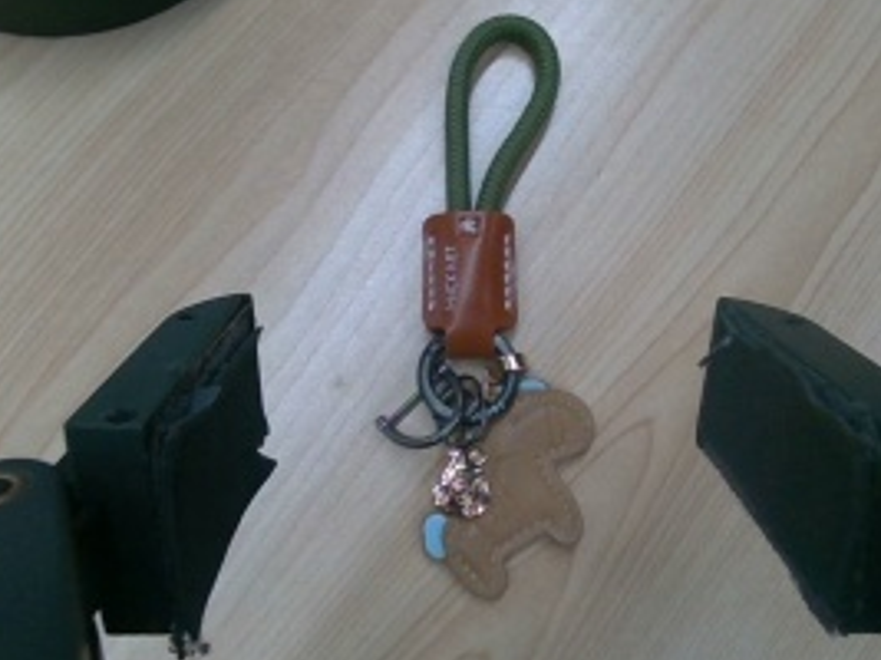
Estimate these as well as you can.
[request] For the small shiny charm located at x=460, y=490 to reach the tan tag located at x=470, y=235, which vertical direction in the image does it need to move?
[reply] up
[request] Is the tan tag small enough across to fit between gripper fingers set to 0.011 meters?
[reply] no
